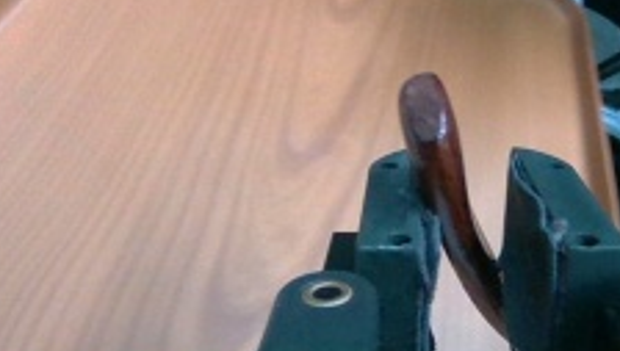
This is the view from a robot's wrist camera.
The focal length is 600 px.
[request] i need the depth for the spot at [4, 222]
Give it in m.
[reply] 0.193 m
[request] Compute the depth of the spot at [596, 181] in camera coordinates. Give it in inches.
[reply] 10.7 in
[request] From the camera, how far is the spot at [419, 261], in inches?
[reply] 3.0 in
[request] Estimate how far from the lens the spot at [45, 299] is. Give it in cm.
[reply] 18.2 cm
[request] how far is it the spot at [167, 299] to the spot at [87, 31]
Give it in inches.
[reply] 4.6 in
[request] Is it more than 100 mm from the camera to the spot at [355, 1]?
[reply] Yes
